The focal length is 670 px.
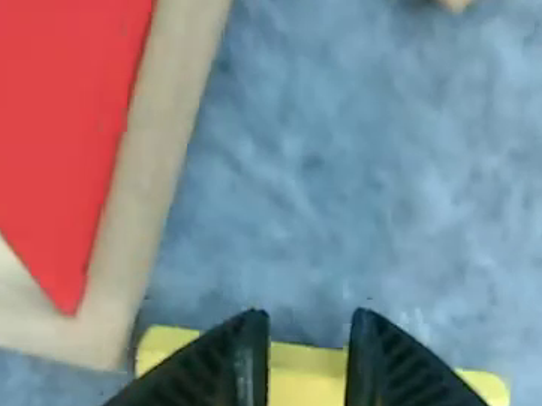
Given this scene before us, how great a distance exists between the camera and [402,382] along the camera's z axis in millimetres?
101

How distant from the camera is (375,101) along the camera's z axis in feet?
0.359

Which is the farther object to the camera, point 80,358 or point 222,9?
point 80,358

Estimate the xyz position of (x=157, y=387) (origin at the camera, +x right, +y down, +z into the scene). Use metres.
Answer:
(-0.016, 0.027, 0.099)

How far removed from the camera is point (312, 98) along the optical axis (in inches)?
4.33

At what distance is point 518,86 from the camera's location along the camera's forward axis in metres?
0.106

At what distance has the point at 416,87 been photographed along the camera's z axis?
0.108 m

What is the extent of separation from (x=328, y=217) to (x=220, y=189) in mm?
19

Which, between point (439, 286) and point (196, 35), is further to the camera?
point (439, 286)

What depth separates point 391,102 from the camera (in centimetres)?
10.9

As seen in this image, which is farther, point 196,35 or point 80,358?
point 80,358

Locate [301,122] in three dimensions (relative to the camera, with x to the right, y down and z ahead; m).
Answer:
(0.005, -0.013, 0.112)

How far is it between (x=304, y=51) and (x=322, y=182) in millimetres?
22

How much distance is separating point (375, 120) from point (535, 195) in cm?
3.1

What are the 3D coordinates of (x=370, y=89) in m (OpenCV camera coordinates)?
(0.016, -0.018, 0.109)

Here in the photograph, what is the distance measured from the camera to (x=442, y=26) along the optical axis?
0.104m

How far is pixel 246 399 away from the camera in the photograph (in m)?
0.108

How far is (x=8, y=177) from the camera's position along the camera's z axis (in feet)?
0.359

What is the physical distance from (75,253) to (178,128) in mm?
29

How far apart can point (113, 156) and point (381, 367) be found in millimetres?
53

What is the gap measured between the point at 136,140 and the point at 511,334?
0.077m
